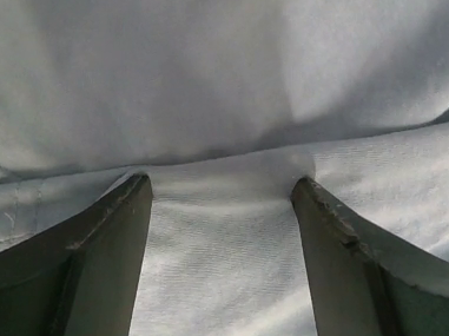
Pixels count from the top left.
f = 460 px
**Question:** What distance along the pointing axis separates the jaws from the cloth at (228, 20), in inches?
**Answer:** The cloth at (228, 20): 0.8in.

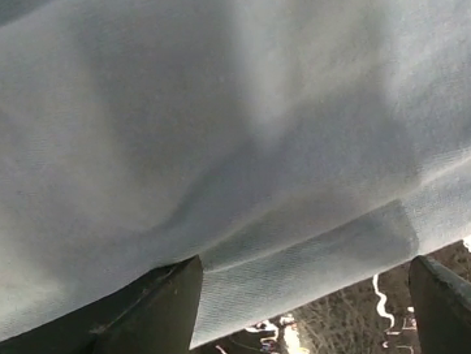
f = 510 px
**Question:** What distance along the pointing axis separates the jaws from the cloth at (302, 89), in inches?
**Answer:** The cloth at (302, 89): 0.7in.

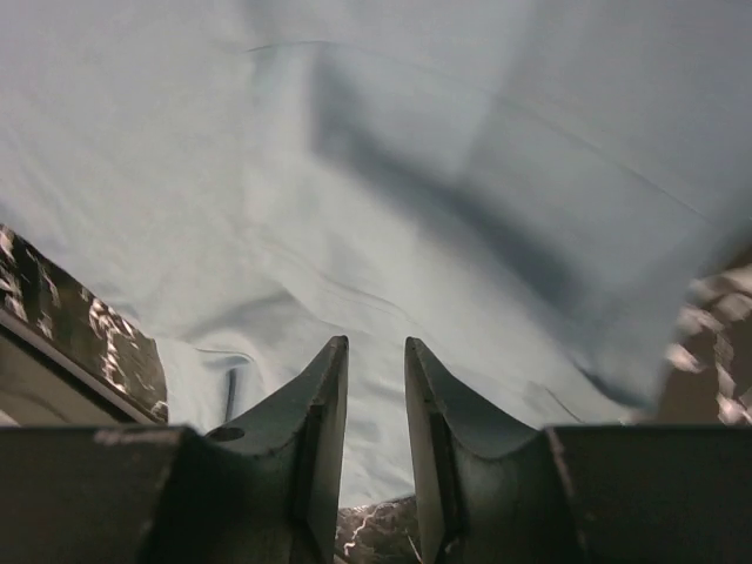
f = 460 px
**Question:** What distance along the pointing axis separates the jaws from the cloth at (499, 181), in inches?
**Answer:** The cloth at (499, 181): 3.7in.

